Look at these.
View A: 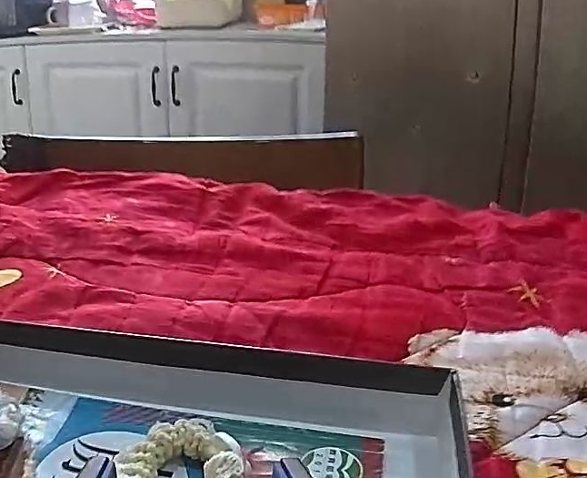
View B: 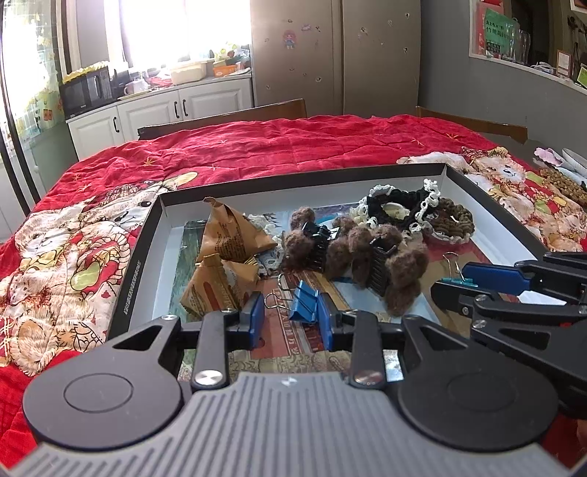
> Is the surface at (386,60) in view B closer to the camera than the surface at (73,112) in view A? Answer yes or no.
Yes.
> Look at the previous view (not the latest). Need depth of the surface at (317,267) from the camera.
0.50 m.
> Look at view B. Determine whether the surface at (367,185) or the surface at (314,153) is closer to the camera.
The surface at (367,185).
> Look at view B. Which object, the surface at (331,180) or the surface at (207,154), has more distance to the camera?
The surface at (207,154).
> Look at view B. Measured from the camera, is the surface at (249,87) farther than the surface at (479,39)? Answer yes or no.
Yes.
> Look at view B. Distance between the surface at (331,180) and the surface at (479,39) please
1.28 m.
